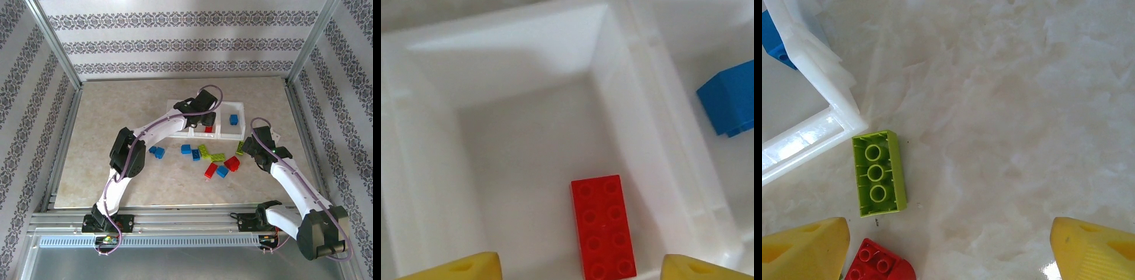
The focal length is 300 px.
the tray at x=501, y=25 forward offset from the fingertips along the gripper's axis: 0.09m
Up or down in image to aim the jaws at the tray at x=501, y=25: up
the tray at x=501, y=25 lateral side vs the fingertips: left
